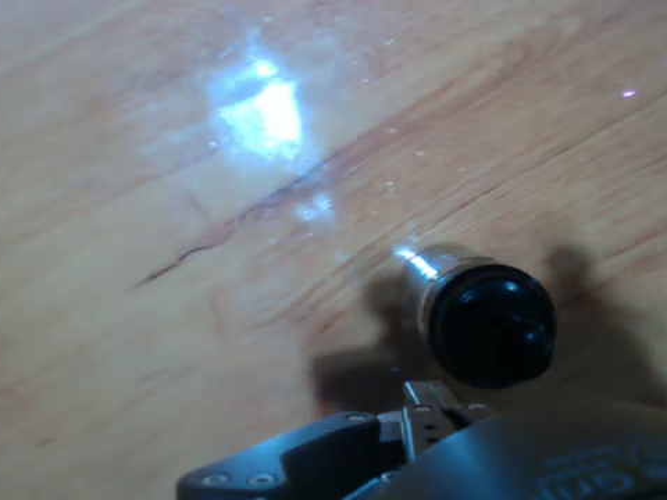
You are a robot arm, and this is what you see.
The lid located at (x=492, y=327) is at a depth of 0.297 meters.
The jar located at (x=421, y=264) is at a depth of 0.421 meters.
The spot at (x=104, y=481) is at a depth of 0.432 meters.
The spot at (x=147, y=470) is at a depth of 0.432 meters.
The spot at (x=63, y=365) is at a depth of 0.422 meters.
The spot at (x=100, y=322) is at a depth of 0.420 meters.
